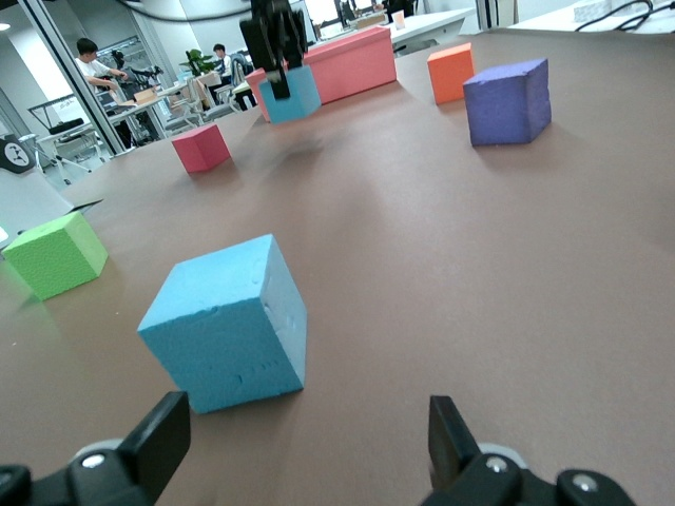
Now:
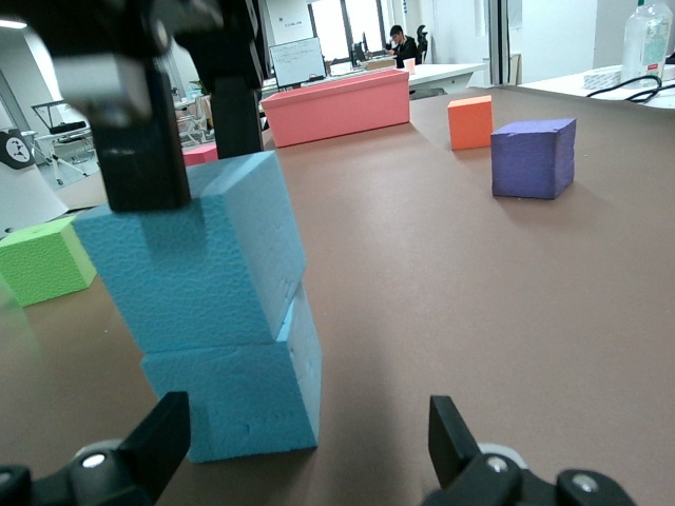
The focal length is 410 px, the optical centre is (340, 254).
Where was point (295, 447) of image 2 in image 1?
[284, 391]
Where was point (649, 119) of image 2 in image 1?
[635, 47]
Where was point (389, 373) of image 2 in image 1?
[368, 321]
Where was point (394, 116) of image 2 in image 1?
[381, 76]
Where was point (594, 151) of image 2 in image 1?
[575, 88]
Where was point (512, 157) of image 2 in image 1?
[485, 105]
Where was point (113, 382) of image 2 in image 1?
[127, 355]
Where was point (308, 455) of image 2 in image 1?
[295, 397]
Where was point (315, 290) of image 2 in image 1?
[303, 255]
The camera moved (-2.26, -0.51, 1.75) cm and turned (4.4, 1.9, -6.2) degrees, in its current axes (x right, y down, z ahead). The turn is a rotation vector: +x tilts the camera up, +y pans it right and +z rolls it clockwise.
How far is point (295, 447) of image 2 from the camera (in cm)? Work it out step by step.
In image 1: (284, 391)
Lens distortion: small
Corrected for the turn = (284, 391) rotated by (-4.4, -1.9, 6.2) degrees = (252, 420)
Disparity in x = 252 − 295 = -43 px
Pixels from centre = 252 − 340 = -88 px
Depth = (focal length × move right − pixels from centre × move ahead) ÷ disparity = (410 × (-2.26) − (-88) × 1.75) ÷ (-43) = (-926.6 − (-154)) ÷ (-43) = -772.6 ÷ (-43) = 18.0 cm
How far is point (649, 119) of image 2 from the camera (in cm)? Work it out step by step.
In image 1: (635, 47)
Lens distortion: small
Corrected for the turn = (635, 47) rotated by (-4.4, -1.9, 6.2) degrees = (624, 119)
Disparity in x = 624 − 649 = -25 px
Pixels from centre = 624 − 340 = 284 px
Depth = (focal length × move right − pixels from centre × move ahead) ÷ disparity = (410 × (-2.26) − 284 × 1.75) ÷ (-25) = (-926.6 − 497) ÷ (-25) = -1423.6 ÷ (-25) = 56.9 cm
